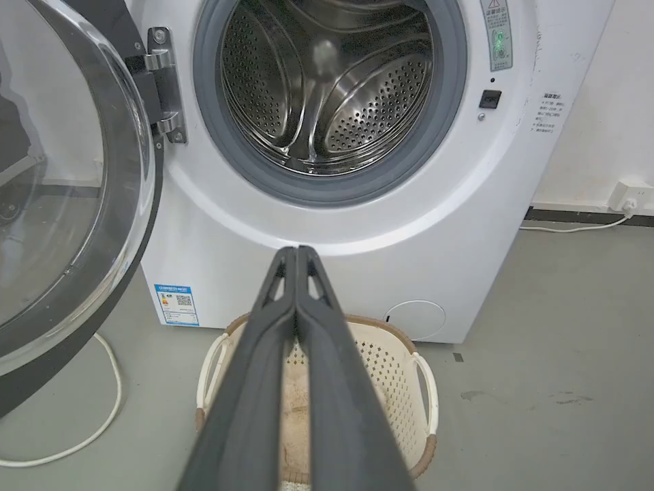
Operator: What distance separates the point at (106,437) from the camera?
Robot: 20.1 inches
Operator: Is it the point at (244,225) or the point at (471,385) that's farther from the camera?
Robot: the point at (471,385)
Operator: How much distance separates the camera from the point at (570,103)?
Robot: 16.0 inches
Operator: How far away from the viewer does the point at (389,45) sit?
Robot: 28.0 inches
